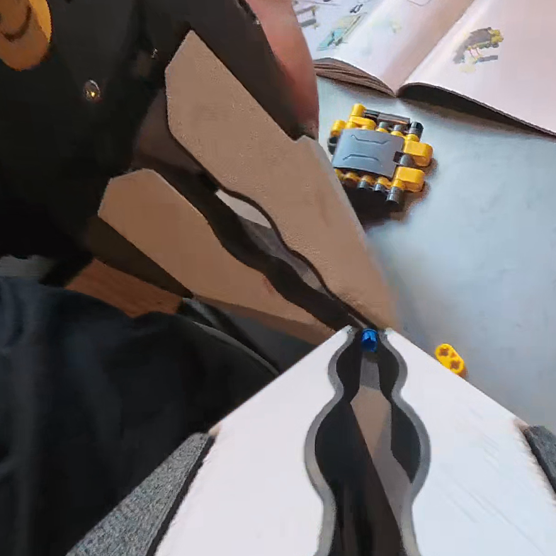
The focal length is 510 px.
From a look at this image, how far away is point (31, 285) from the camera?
0.320m

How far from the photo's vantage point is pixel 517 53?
26.0cm

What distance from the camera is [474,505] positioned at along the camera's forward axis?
0.069m

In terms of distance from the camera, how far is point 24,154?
0.189 m

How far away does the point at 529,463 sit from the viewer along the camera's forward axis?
0.251 ft

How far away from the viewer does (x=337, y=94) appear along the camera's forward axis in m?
0.351

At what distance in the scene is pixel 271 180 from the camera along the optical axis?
156 mm

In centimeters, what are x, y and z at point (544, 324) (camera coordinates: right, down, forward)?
(10.4, 1.8, 18.0)

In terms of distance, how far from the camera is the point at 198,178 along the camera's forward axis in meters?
0.183

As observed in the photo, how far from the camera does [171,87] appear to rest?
0.543 ft
